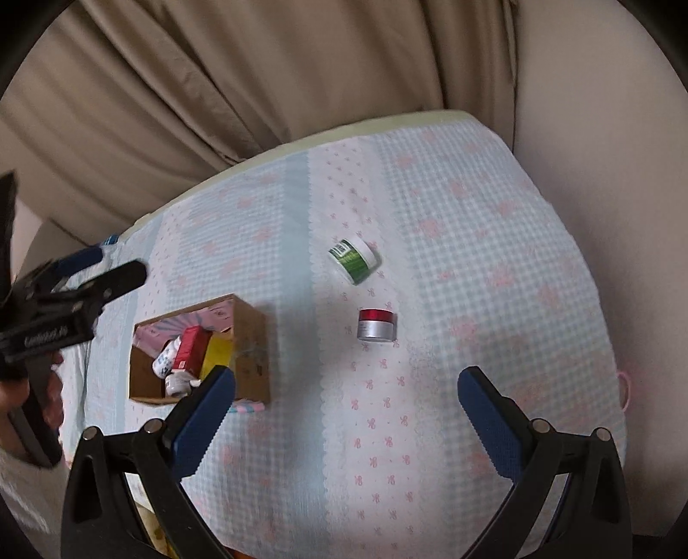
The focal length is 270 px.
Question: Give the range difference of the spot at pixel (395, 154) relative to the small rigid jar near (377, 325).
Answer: 181 mm

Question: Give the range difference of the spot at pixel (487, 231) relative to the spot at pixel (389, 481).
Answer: 116 mm

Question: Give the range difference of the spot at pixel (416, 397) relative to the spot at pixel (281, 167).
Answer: -297 mm

